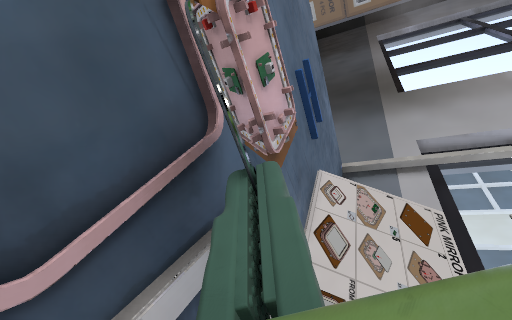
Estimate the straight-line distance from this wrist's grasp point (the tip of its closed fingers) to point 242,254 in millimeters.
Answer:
73

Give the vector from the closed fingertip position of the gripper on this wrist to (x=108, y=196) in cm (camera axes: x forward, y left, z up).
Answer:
(0.7, 8.6, -1.7)

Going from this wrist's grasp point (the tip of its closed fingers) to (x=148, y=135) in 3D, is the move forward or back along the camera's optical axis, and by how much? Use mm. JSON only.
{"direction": "forward", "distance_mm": 39}

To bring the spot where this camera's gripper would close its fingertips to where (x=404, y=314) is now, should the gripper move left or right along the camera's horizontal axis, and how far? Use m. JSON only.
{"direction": "right", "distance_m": 0.021}

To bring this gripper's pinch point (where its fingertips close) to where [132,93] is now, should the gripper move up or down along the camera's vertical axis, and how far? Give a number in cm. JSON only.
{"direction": "up", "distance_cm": 4.8}

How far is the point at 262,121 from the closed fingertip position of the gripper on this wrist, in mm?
189

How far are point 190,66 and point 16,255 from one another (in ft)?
0.600

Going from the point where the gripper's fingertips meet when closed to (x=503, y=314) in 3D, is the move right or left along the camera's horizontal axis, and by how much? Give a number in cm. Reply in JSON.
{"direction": "right", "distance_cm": 3.2}

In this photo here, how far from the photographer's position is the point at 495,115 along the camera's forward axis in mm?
1141

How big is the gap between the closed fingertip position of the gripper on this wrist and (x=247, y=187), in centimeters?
3.7

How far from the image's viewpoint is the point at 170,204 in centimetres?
19.7

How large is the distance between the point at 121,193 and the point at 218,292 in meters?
0.119

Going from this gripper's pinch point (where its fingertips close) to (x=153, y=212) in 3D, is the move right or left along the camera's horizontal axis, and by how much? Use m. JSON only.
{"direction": "left", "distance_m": 0.071}

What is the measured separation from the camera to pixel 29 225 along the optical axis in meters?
0.118

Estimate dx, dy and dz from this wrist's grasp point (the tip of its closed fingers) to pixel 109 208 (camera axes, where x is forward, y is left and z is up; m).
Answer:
(0.007, 0.086, -0.024)

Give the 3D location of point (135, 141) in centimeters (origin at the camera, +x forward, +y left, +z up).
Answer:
(17.5, 8.0, 1.2)

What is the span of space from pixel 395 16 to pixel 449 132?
4.468 metres

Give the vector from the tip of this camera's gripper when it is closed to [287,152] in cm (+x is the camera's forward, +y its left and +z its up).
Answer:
(29.3, -5.1, 1.6)

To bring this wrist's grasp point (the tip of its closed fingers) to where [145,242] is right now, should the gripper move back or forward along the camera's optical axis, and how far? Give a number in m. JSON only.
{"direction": "forward", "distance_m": 0.027}

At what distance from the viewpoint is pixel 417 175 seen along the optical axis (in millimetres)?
974
